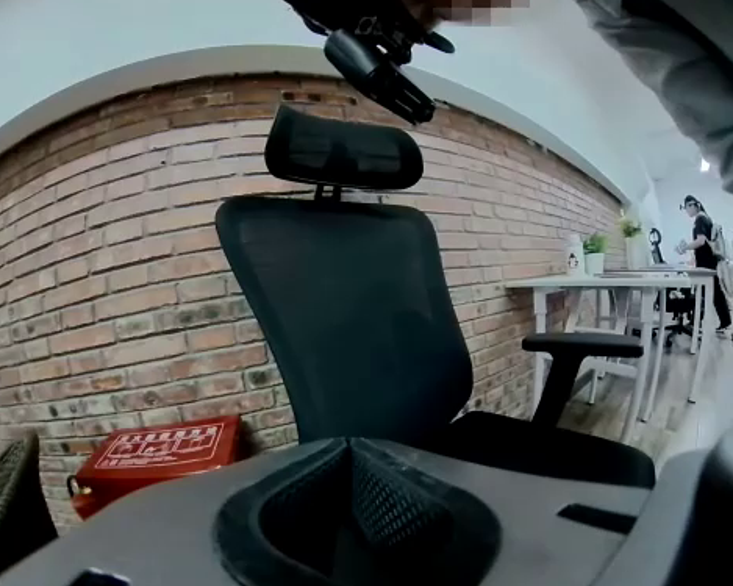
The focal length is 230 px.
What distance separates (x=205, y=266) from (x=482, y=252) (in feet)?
3.03

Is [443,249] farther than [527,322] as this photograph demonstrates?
No

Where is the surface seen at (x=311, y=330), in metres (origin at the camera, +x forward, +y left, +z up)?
(0.412, 0.099, -0.067)

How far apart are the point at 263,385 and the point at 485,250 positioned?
0.91 m

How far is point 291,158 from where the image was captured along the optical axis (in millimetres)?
434

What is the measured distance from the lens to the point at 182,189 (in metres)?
0.51

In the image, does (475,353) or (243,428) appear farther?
(475,353)

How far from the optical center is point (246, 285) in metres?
0.38

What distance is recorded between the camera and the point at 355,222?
57.2cm

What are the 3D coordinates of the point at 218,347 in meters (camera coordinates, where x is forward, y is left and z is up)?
(0.518, 0.376, -0.131)

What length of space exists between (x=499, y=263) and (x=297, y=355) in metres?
0.89

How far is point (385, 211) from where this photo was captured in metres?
0.64

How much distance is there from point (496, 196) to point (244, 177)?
37.58 inches

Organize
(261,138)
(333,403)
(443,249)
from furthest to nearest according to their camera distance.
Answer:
(443,249) → (261,138) → (333,403)

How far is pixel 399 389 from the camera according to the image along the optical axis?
1.509ft

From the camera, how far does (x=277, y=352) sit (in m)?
0.35

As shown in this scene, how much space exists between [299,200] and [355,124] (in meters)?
0.24

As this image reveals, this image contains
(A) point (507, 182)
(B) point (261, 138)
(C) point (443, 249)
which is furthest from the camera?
(A) point (507, 182)

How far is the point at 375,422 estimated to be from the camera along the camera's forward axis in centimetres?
40.8

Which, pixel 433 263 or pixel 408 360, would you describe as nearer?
pixel 408 360

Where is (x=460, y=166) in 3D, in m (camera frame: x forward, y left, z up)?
(0.869, -0.369, 0.504)

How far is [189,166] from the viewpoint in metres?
0.52

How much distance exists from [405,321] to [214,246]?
51.0 centimetres
